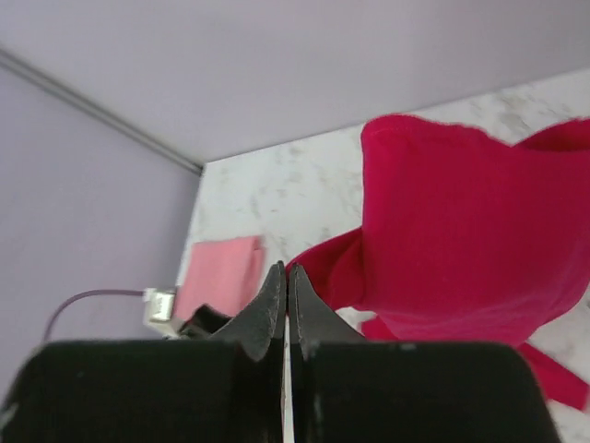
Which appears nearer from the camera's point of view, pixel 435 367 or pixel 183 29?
pixel 435 367

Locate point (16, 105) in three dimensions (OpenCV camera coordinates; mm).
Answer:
(-548, -230, 704)

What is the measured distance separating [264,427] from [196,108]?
0.796m

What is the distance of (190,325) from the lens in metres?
0.448

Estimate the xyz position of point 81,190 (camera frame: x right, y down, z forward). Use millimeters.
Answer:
(-472, -71, 795)

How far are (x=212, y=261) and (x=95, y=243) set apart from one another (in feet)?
0.876

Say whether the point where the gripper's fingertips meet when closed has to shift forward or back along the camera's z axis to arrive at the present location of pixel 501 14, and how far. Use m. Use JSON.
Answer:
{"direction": "forward", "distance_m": 0.313}

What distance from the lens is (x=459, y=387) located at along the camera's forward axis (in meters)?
0.031

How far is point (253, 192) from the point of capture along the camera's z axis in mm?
859

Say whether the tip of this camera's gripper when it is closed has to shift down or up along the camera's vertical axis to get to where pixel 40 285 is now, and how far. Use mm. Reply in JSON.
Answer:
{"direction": "down", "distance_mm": 107}

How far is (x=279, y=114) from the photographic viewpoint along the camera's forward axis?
0.751 meters

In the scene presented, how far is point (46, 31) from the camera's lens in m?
0.623

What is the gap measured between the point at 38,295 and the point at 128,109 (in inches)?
17.33

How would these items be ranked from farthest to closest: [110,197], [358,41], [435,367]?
1. [110,197]
2. [358,41]
3. [435,367]

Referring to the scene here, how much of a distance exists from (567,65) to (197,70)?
1.955ft

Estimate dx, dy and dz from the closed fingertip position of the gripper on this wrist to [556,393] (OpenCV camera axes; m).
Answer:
(0.308, 0.178, 0.266)

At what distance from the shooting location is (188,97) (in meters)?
0.741

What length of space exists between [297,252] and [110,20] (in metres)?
0.513

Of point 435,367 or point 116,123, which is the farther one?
point 116,123

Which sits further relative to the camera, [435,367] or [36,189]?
[36,189]

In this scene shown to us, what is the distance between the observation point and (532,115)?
54.3 cm

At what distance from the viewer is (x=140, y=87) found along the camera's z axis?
0.733 metres

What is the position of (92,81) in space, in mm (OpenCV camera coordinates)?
(-417, -292, 740)

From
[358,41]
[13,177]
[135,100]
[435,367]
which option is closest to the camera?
[435,367]

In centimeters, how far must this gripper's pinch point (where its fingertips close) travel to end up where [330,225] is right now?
55.2

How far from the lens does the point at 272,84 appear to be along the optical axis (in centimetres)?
66.3

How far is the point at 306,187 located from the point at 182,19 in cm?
37.8
